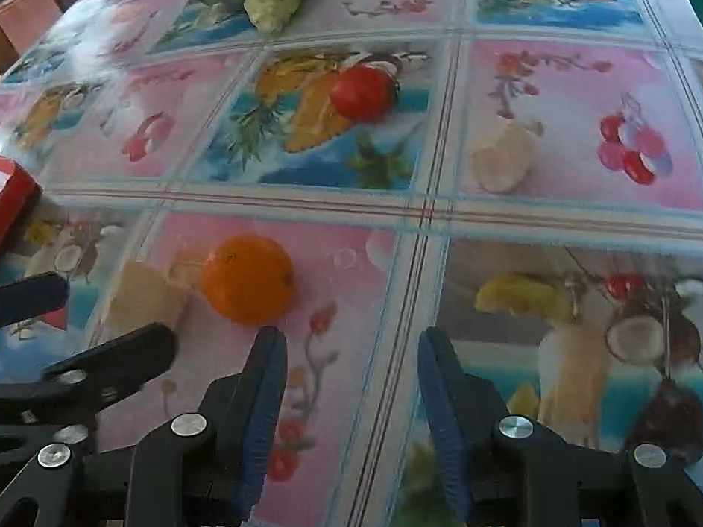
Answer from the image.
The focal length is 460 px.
Would pulling the tomato near 362,92 toward the orange near 248,279 mean dragging it to the right in the image?
Answer: no
If the photo is rotated 180 degrees, on which side of the tomato near 362,92 does the orange near 248,279 appear, right or left?
Answer: right
